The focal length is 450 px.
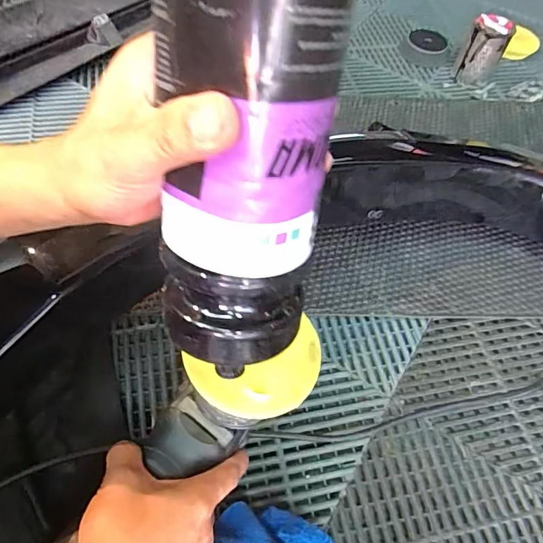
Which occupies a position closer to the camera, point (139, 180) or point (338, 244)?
point (139, 180)

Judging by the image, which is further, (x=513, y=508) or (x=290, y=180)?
(x=513, y=508)

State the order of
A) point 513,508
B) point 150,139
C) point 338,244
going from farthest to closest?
point 338,244 → point 513,508 → point 150,139

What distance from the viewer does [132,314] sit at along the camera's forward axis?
0.543 meters

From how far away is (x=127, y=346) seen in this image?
1.750 ft

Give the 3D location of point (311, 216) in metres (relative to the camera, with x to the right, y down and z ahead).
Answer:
(0.019, -0.026, 0.214)

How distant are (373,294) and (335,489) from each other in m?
0.241

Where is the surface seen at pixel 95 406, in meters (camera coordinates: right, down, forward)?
(-0.185, 0.142, 0.469)

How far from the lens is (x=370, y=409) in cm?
51.4

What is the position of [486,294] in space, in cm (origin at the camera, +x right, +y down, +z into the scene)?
(28.7, 3.1, 60.5)

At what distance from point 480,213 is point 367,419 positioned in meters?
0.305

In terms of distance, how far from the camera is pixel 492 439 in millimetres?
506

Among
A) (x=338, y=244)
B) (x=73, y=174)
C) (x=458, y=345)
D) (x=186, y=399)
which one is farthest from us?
(x=338, y=244)

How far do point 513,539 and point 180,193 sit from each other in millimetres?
487

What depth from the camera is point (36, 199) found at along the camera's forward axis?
22.7 cm

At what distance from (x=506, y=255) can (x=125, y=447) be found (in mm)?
550

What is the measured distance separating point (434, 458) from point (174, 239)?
419mm

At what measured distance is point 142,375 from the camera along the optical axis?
0.520 meters

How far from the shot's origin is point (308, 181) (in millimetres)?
197

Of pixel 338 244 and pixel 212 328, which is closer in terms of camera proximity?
pixel 212 328

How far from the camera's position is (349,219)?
20.82 inches

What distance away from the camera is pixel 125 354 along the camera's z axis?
52.9cm

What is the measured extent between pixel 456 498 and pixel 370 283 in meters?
0.264
